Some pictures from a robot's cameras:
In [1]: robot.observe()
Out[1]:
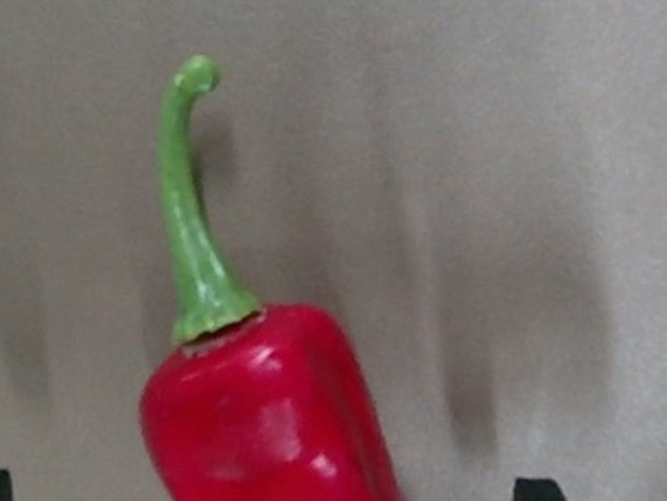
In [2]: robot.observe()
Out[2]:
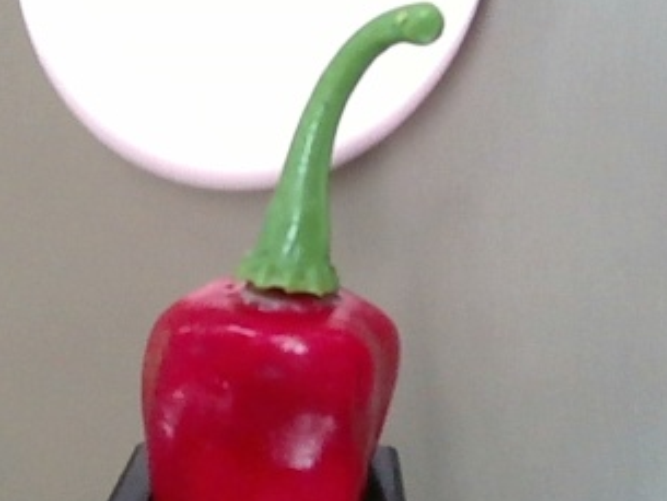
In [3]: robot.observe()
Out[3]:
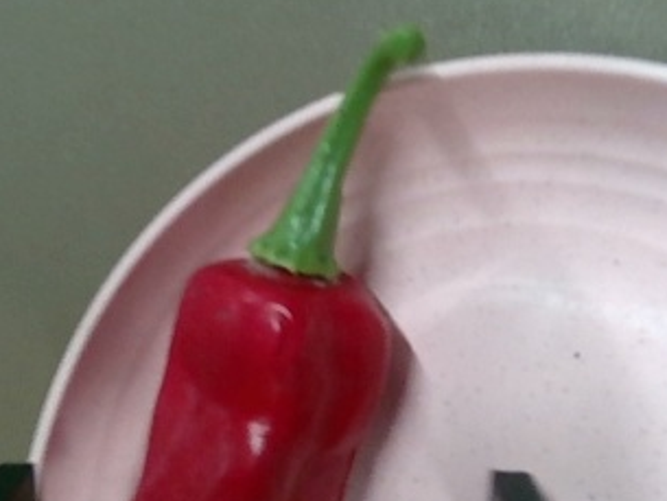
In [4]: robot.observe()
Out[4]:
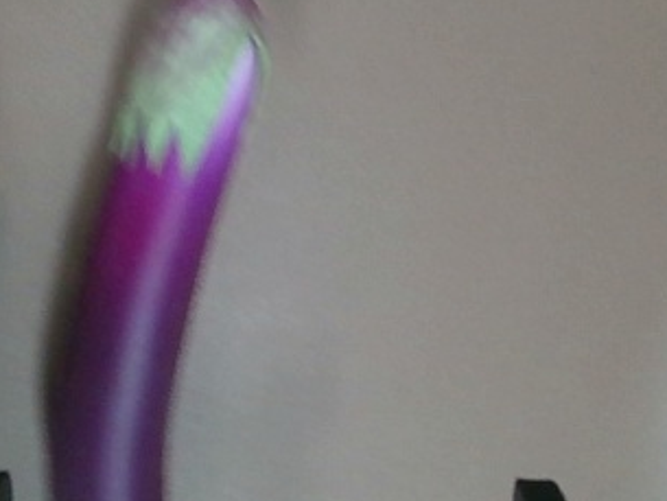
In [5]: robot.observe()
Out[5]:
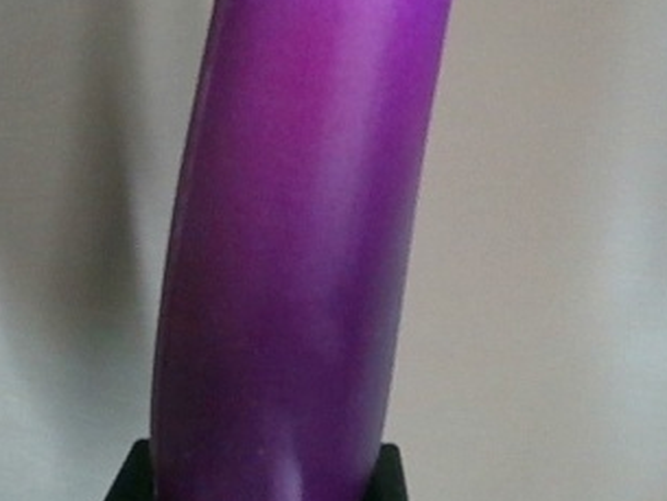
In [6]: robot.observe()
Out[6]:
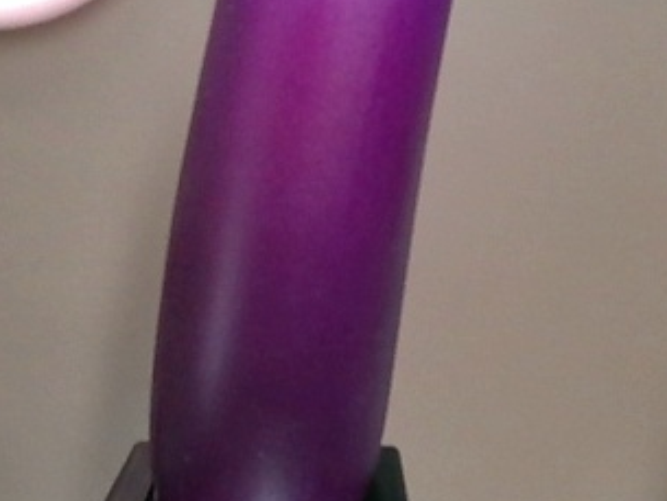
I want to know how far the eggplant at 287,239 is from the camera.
4.6 inches
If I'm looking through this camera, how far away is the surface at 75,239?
18.6 inches
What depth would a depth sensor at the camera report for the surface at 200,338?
4.9 inches
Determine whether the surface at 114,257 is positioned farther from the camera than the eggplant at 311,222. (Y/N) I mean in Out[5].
Y
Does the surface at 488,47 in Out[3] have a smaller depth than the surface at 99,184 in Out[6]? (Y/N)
Y
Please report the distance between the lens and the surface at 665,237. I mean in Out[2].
12.3 inches
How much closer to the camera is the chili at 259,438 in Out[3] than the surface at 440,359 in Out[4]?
7.3 inches
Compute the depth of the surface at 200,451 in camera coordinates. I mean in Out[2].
4.9 inches
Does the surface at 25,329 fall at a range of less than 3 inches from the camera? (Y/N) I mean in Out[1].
N
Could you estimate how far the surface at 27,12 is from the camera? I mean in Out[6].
17.8 inches
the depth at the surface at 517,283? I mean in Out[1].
6.6 inches
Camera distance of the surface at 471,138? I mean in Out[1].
6.5 inches
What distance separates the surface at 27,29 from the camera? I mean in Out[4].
9.6 inches
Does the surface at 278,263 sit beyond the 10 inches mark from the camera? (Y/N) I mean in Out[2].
N
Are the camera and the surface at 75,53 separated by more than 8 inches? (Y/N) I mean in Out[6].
Y
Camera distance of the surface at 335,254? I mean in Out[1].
6.7 inches
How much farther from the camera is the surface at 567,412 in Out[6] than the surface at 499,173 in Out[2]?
8.0 inches
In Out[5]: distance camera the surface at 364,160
4.6 inches
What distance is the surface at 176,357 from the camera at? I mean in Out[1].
6.0 inches
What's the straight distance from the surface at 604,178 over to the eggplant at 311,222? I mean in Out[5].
8.6 inches
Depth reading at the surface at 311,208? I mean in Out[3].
6.1 inches
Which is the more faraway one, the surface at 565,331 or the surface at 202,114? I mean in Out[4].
The surface at 565,331
